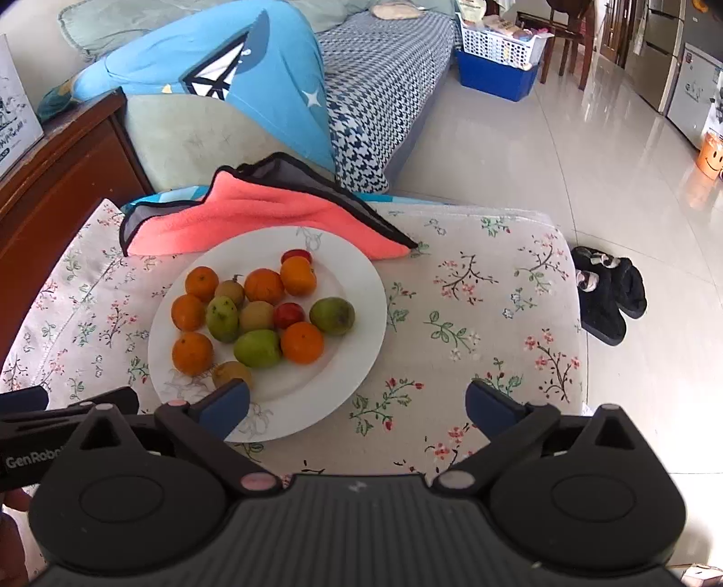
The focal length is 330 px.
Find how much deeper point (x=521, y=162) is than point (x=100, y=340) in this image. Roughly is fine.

Around 69 cm

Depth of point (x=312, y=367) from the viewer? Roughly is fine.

Around 24 cm

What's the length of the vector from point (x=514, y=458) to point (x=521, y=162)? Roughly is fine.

Around 117 cm

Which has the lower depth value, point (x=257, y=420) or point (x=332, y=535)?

Point (x=332, y=535)

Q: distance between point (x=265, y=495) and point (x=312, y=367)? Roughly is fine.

Around 19 cm

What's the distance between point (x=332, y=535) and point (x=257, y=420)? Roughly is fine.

Around 19 cm

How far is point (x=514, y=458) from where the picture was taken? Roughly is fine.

Around 6 cm

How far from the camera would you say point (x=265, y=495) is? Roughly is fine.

Around 5 cm

